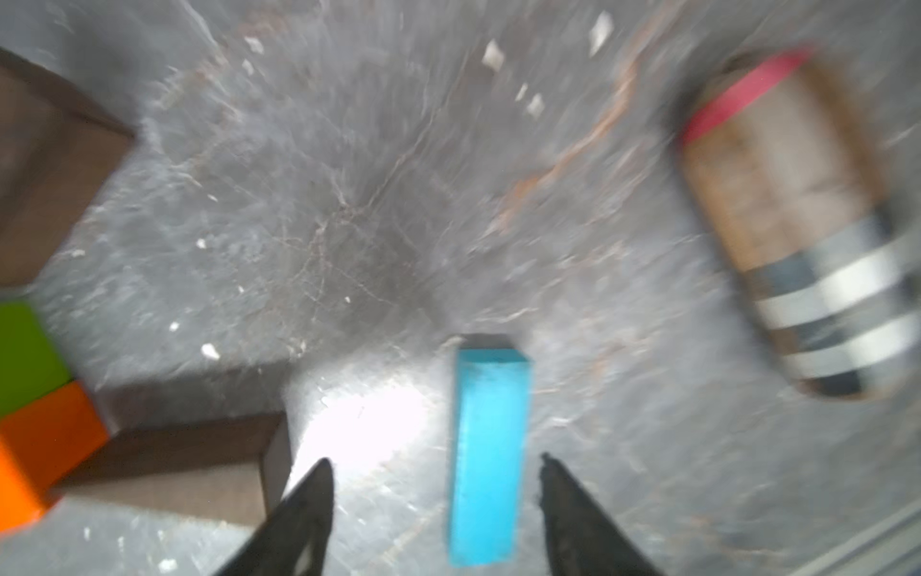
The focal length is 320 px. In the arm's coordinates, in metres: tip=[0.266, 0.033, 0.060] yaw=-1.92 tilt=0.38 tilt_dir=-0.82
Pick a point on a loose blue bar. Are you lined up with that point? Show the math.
Loose blue bar: pixel (488, 448)
Spot straight below the gripper: (426, 393)
Error right in the image ≈ 0.025 m
Error up in the image ≈ -0.019 m
Image right, in the arm's axes = (cos(yaw), sin(yaw)) = (cos(-1.92), sin(-1.92)) = (-0.342, -0.940)
Image up, in the arm's axes = (-sin(yaw), cos(yaw)) = (0.940, -0.342)
Move = error right × image right + error up × image up = 0.025 × (-0.342, -0.940) + (-0.019) × (0.940, -0.342) = (-0.026, -0.017) m
New position = tip + move = (0.266, 0.033) + (-0.026, -0.017) = (0.240, 0.016) m
Distance to move = √((-0.026)² + (-0.017)²) = 0.031 m
Lined up (within 0.02 m)? 0.031 ≥ 0.02, so no
